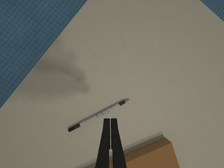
### How much distance separates the camera from the pen @ (97, 115) in centimeters?
21.5 cm

### From where the camera sits, does the spot at (9, 86) lie nearer than the spot at (197, 42)?
no

### i need the depth for the spot at (101, 32)
(Unit: centimeters)
22.5 cm

### distance from the spot at (9, 86) to the pen @ (97, 115) in centimeters?
109.1 cm

### Compute the depth of the spot at (69, 89) in camera coordinates. (Unit: centimeters)
21.6 cm

### what depth is the spot at (183, 137) at
(Unit: centimeters)
24.4 cm

### Can you tell if the spot at (114, 10) is more than 10 cm away from the camera?
yes

